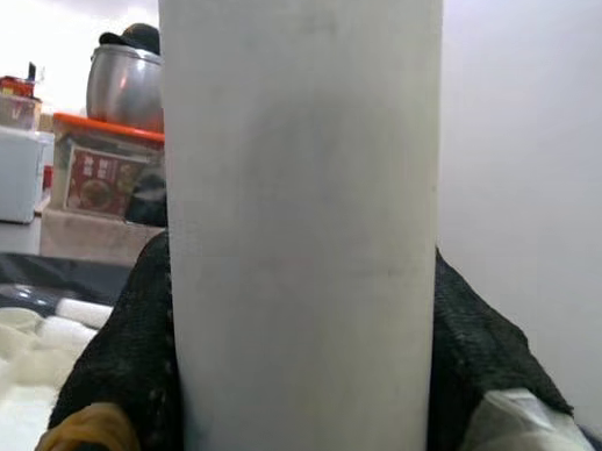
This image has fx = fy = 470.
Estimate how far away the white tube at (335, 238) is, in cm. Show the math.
Physical size ~ 3.3 cm
Edges: (171, 238), (434, 238)
Size in pixels = 434 - 171 = 263 px
Distance from the camera = focal length * physical size / size in pixels = 470 * 3.3 / 263 = 5.9 cm
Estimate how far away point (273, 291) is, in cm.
5.4
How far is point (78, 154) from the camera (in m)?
1.308
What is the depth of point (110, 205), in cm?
134.7
